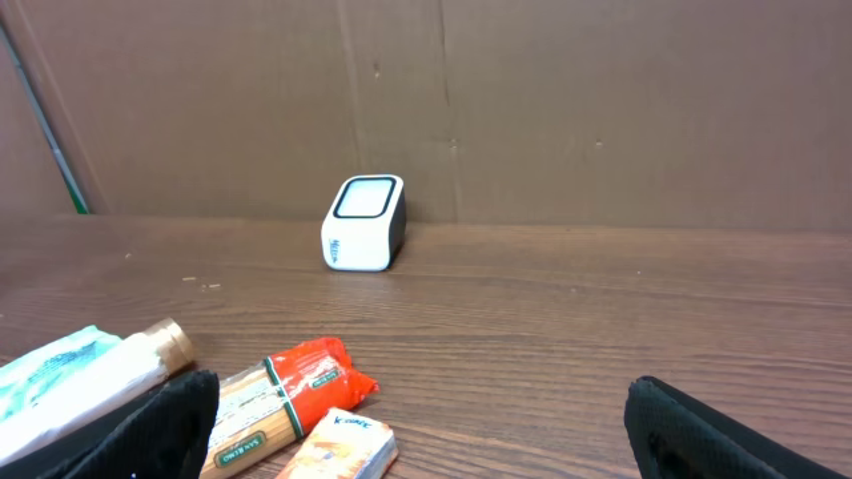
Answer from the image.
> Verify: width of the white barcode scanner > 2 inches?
yes
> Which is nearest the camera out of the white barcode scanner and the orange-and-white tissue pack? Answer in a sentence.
It looks like the orange-and-white tissue pack is nearer.
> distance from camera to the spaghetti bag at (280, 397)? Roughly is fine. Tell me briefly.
Roughly 12 inches.
